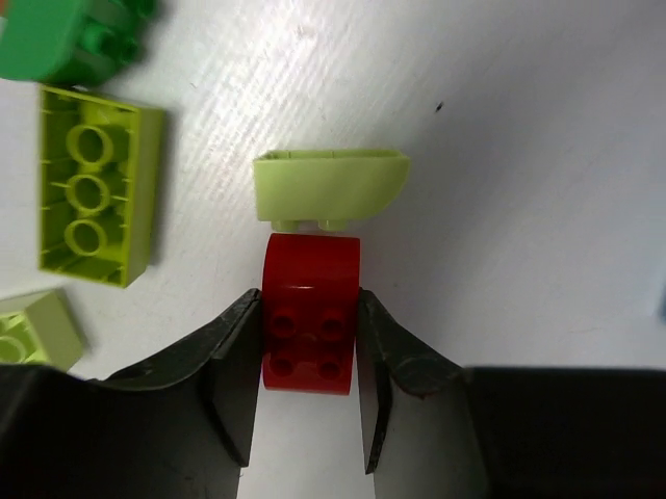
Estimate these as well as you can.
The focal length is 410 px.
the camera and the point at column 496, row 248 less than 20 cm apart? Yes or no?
Yes
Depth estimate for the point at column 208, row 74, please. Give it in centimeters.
Around 14.5 cm.
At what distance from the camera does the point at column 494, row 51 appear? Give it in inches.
About 5.6 in.
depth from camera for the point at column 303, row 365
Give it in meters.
Estimated at 0.143 m.
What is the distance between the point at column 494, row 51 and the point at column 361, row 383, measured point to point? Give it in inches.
Approximately 4.8 in.
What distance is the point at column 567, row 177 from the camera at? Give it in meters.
About 0.156 m.
